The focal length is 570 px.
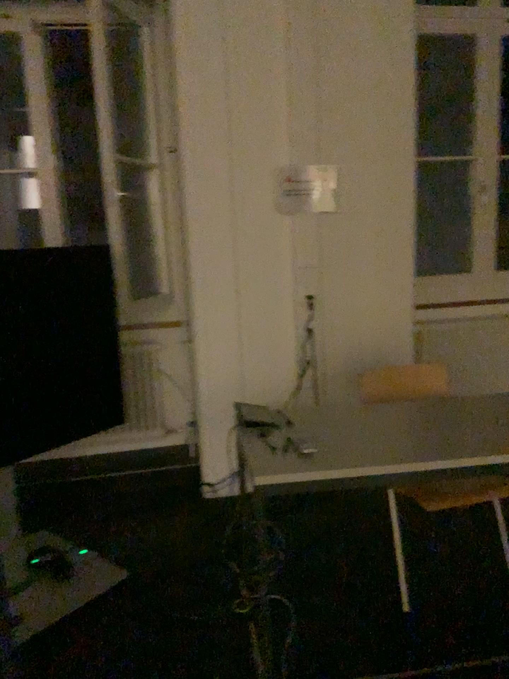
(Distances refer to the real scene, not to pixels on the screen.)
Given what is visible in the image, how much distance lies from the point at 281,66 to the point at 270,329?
51.8 inches

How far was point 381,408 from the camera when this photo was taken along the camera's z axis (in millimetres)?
2225

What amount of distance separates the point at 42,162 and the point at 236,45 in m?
1.24

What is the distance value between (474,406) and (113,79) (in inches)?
96.8

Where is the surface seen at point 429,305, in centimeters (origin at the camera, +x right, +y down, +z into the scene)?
(114, -18, 369)

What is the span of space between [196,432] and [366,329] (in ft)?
3.77

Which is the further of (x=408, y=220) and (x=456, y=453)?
(x=408, y=220)

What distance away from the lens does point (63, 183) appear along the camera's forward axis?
3186 mm

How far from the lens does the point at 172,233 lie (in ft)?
11.0

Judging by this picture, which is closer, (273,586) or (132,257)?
(273,586)

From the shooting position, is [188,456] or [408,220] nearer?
[408,220]

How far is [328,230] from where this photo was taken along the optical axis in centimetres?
298

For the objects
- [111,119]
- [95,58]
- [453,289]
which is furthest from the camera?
[453,289]

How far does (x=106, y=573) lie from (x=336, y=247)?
1.91 metres

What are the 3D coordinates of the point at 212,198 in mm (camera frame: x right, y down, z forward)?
(-205, -661, 2828)

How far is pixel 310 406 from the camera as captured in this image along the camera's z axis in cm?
249

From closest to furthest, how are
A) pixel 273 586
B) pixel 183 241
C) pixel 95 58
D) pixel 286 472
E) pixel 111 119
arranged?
pixel 286 472
pixel 273 586
pixel 95 58
pixel 111 119
pixel 183 241

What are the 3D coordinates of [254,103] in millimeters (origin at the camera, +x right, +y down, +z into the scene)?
(6, -1136, 2828)

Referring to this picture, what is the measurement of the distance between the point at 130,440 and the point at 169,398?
1.14ft

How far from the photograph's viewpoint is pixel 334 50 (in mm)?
2828

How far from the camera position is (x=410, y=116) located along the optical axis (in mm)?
2951

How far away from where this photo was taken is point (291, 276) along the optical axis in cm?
301

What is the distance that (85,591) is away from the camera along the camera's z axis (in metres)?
2.29
